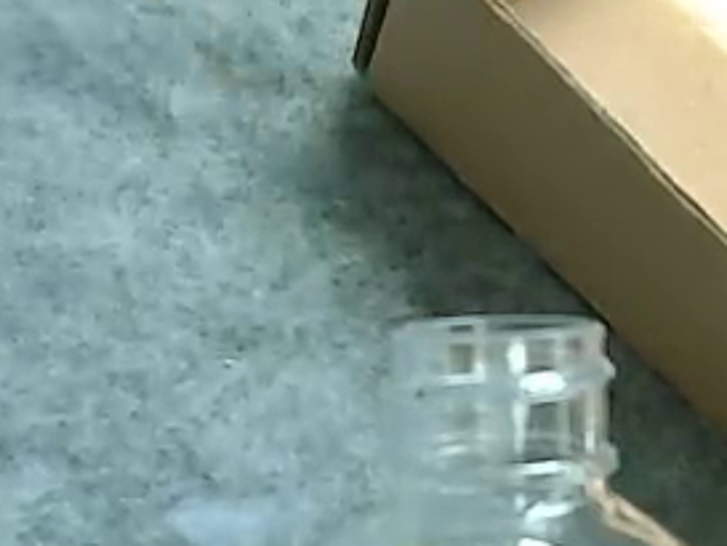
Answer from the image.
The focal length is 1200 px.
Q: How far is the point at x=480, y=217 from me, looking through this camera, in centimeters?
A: 20.8
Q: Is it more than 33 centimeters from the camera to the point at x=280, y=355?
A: No.
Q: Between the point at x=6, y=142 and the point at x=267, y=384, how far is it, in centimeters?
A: 5.5
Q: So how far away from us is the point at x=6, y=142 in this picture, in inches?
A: 7.8
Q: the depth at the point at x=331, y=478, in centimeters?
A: 18.0
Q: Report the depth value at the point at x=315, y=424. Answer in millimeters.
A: 184
